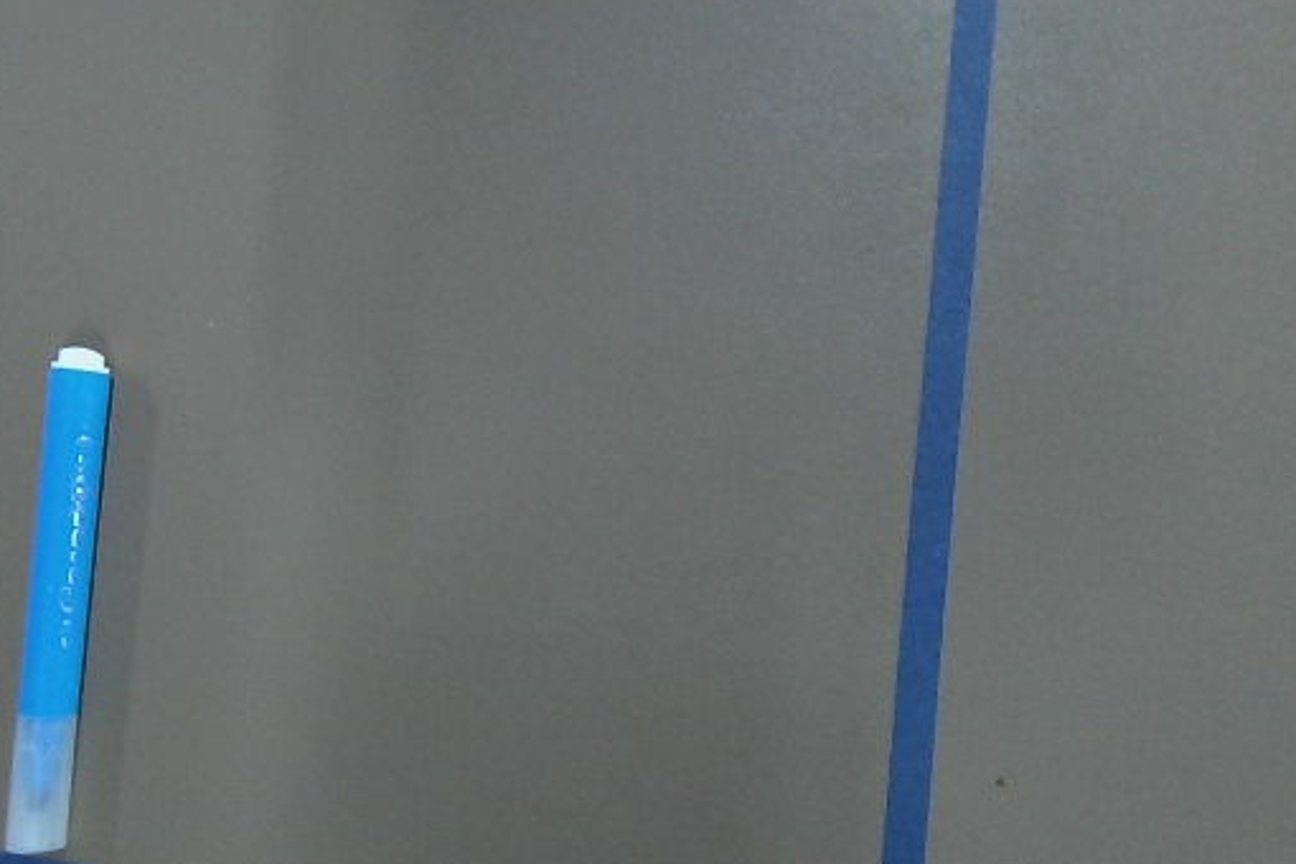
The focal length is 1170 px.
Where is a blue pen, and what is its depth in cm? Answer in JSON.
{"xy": [80, 379], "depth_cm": 31.4}
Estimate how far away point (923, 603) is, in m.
0.29
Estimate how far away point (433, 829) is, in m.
0.30
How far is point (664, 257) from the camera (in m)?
0.30
